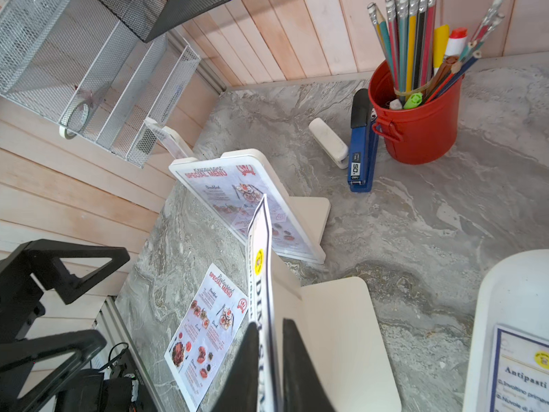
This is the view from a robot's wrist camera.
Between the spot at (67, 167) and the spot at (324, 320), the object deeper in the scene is the spot at (67, 167).
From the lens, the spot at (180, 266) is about 22.9 inches away.
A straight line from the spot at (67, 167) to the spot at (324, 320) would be 27.2 inches long.
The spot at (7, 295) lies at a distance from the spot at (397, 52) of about 16.3 inches.
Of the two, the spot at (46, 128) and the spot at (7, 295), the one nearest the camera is the spot at (7, 295).
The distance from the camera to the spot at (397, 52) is 9.9 inches.
